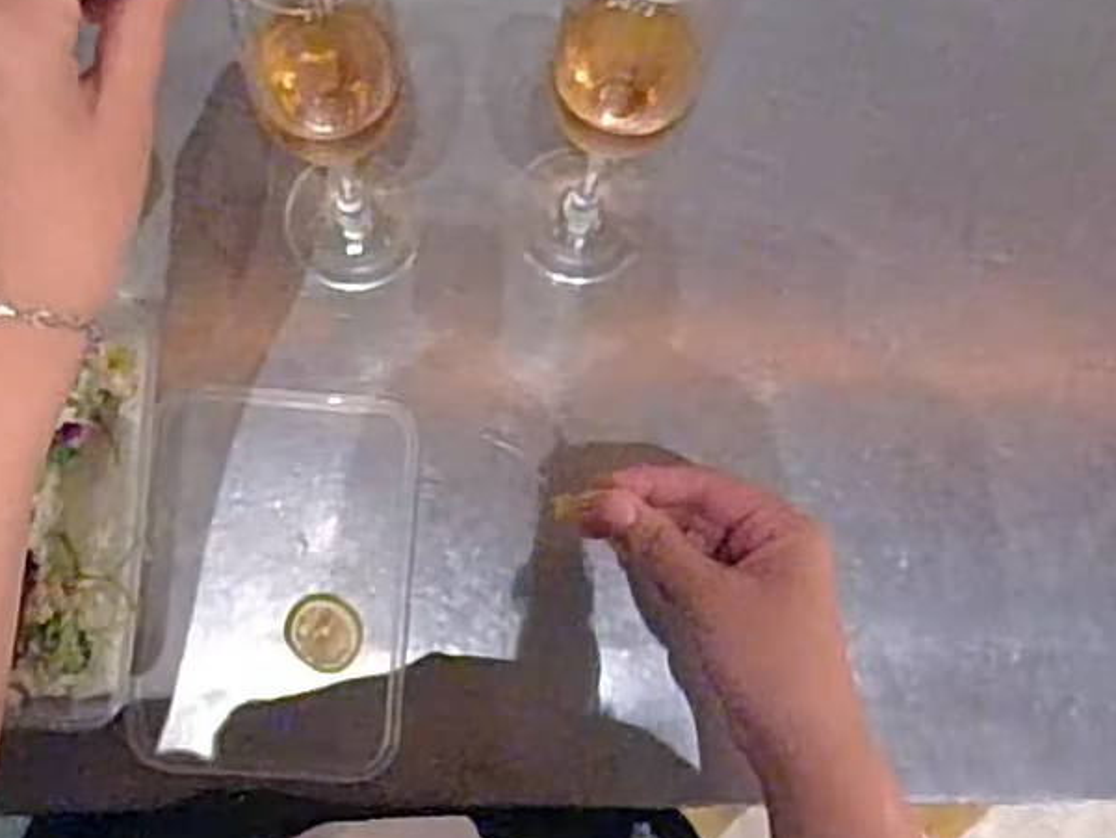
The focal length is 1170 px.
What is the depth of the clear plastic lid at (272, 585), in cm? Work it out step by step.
Opposite edges: (272, 387), (272, 783)
True size ~ 18.4 cm
Size in pixels = 783 - 387 = 396 px
Depth = focal length * true size / size in pixels = 1170 * 18.4 / 396 = 54.4 cm
